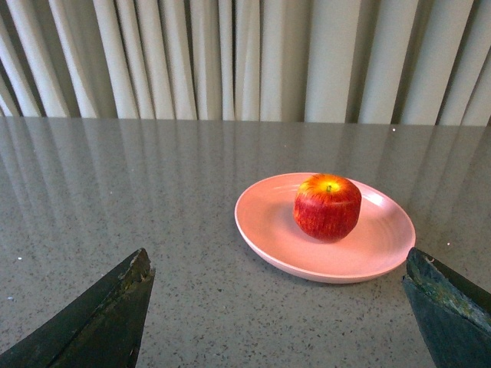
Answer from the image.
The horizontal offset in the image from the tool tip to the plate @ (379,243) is five inches to the right.
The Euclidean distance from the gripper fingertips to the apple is eight inches.
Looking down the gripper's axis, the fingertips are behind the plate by seven inches.
